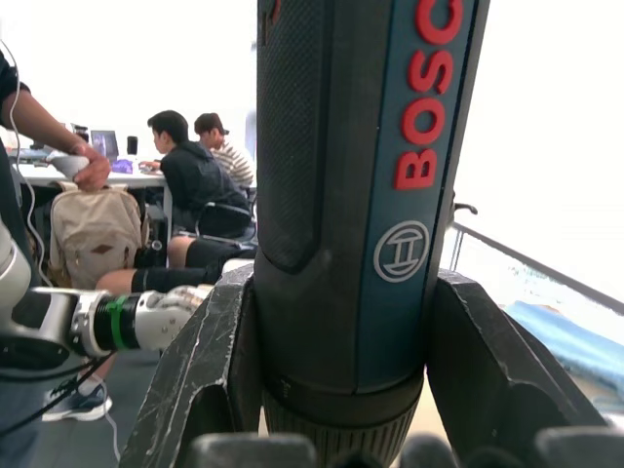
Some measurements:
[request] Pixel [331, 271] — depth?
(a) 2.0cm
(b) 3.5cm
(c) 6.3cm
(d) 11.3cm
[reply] c
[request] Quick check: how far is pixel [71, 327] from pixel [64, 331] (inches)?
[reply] 0.3in
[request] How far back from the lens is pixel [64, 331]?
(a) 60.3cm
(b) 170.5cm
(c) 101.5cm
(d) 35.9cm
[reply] d
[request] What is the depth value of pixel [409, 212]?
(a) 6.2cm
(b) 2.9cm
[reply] a
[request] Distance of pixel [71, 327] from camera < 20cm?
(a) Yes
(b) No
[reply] b
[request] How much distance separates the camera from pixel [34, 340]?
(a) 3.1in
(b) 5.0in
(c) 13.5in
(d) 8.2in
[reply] c
